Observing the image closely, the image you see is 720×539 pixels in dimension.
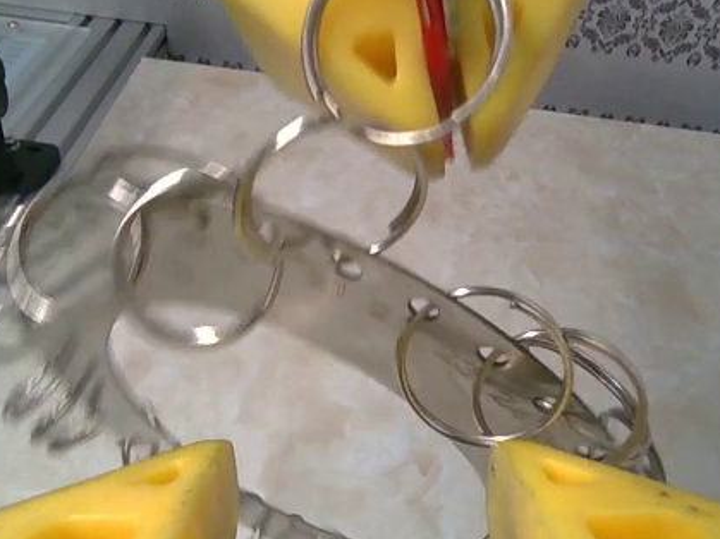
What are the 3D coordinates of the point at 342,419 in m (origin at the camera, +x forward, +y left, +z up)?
(0.370, 0.009, -0.080)

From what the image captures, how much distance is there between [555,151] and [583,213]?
3.13 inches

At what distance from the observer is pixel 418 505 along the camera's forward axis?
1.121ft

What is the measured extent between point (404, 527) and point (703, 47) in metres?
0.54

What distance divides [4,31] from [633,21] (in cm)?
58.6

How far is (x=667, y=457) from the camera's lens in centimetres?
37.4

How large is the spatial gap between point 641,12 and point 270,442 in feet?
1.69

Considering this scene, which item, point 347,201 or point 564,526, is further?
point 347,201

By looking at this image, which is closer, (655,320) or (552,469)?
(552,469)

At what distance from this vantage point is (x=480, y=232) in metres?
0.49

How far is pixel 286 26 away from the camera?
7.8 cm

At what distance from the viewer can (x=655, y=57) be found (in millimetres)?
638

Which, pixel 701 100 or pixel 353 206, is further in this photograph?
pixel 701 100

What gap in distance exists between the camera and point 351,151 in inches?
21.19

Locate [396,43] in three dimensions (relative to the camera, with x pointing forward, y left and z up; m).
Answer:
(0.077, -0.004, 0.026)

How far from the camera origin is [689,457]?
377mm

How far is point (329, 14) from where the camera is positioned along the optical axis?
77 millimetres
